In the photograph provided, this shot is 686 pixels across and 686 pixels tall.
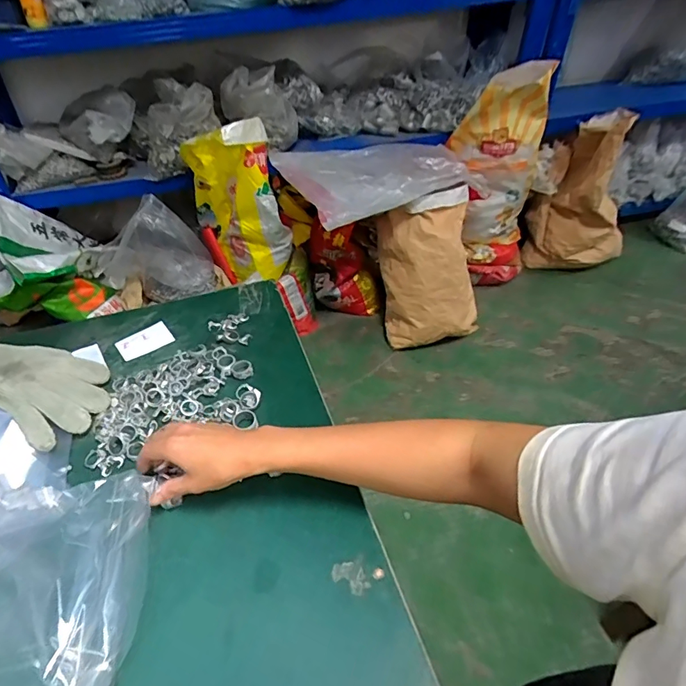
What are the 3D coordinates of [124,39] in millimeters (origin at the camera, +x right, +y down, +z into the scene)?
(-693, -958, 1326)

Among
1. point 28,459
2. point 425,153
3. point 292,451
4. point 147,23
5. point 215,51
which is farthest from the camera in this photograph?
point 425,153

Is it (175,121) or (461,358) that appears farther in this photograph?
(461,358)

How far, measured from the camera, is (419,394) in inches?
59.85

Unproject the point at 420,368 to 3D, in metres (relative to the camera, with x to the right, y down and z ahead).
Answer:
(0.251, 0.085, 1.596)

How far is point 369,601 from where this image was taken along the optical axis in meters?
0.40

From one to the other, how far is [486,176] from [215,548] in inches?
66.87

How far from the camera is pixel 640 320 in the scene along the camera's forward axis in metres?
1.85

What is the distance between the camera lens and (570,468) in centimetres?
30.1

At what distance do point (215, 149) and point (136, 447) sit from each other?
1066 mm

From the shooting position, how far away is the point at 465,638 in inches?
39.64

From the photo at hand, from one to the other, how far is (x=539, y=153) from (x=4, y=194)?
6.233 ft

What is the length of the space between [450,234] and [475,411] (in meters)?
0.58

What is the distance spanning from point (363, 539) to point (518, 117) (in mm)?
1635

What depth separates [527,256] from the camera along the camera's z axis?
2.04 metres

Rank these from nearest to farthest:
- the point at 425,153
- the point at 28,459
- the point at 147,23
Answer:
the point at 28,459 → the point at 147,23 → the point at 425,153

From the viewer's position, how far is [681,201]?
220.9cm

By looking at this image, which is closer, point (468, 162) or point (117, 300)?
point (117, 300)

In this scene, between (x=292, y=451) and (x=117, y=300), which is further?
(x=117, y=300)

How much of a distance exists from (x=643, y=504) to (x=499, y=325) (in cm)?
165.5

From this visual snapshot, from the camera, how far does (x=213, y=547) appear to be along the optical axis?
0.42 m

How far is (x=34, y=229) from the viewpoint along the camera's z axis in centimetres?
136.6

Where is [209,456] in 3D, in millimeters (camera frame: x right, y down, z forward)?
(-124, 103, 404)
